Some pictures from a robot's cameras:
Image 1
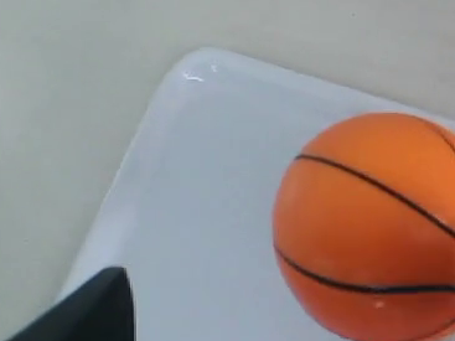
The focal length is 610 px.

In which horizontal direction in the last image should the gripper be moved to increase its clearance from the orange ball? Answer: Left
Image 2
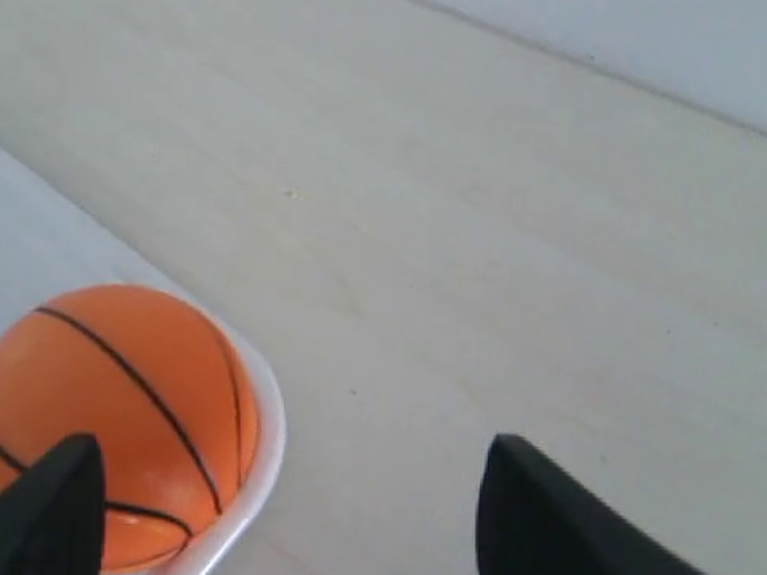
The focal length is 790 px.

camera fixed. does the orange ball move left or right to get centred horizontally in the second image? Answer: Right
